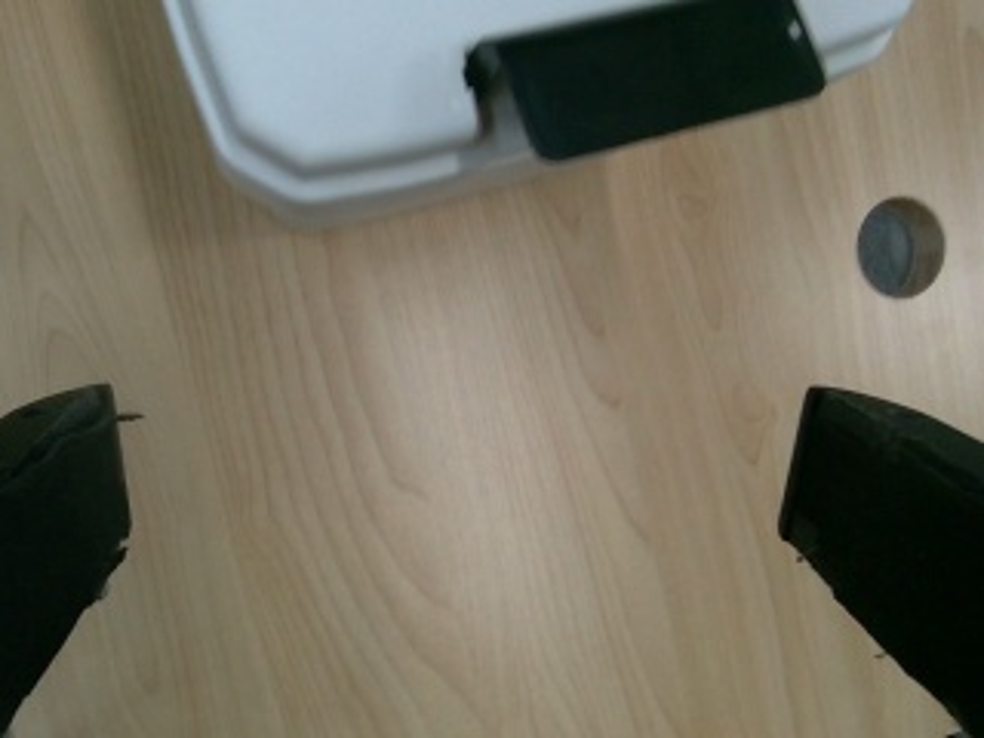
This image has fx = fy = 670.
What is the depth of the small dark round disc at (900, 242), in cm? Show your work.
Real size ~ 4.8 cm
Endpoints: (900, 198), (900, 296)
Size in pixels = 296 - 198 = 98 px
Depth = focal length * real size / size in pixels = 670 * 4.8 / 98 = 32.8 cm
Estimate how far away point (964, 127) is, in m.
0.327
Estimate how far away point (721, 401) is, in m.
0.312
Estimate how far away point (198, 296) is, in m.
0.274
